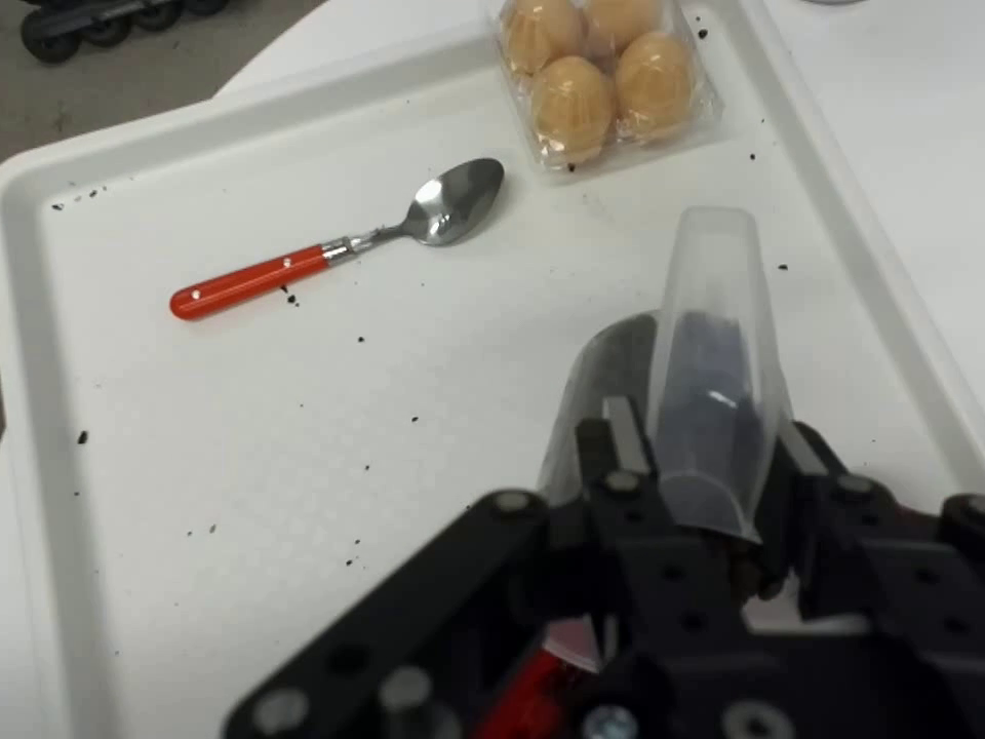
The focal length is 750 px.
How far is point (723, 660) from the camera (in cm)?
8.1
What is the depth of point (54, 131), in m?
1.427
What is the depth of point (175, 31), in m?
1.482
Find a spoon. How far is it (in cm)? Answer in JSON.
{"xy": [456, 196], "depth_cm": 41.0}
